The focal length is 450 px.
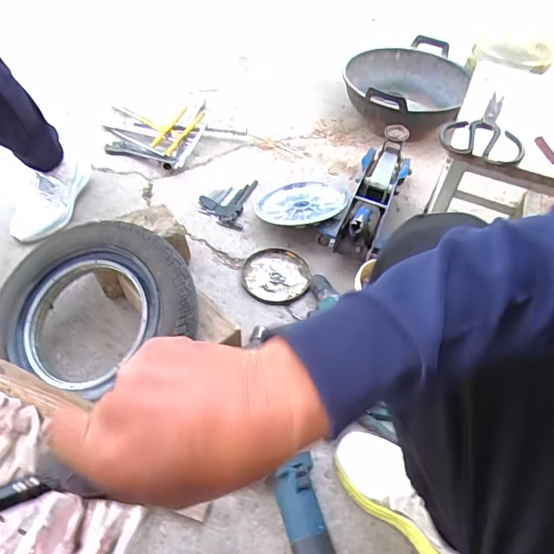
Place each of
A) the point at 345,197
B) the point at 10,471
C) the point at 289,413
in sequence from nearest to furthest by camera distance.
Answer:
the point at 289,413 → the point at 10,471 → the point at 345,197

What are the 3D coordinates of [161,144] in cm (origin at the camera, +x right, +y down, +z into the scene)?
(-30.0, -34.3, 116.6)

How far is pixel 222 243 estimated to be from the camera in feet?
3.291

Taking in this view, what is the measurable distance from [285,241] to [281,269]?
0.288 feet

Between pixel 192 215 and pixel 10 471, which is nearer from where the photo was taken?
pixel 10 471

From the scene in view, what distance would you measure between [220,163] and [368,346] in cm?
97.0

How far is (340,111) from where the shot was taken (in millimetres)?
1303

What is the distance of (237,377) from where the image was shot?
234 millimetres

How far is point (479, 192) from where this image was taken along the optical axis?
3.293 ft

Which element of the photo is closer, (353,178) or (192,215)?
(192,215)

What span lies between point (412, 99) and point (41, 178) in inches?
41.75

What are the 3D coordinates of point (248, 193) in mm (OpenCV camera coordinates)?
(-69, -201, 1082)

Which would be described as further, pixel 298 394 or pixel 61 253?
pixel 61 253

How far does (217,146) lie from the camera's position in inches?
47.88

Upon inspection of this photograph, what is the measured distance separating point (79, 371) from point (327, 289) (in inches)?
18.78

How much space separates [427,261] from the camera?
11.50 inches

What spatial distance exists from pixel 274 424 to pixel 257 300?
2.239 feet

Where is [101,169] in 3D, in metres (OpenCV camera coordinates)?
(-0.440, -0.269, 1.128)

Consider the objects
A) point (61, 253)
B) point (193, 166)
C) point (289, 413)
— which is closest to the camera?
point (289, 413)

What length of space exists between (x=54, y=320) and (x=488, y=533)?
766 millimetres

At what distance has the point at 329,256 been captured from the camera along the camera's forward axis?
0.955m

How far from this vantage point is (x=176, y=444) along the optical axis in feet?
0.704

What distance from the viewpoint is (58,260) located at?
755 millimetres
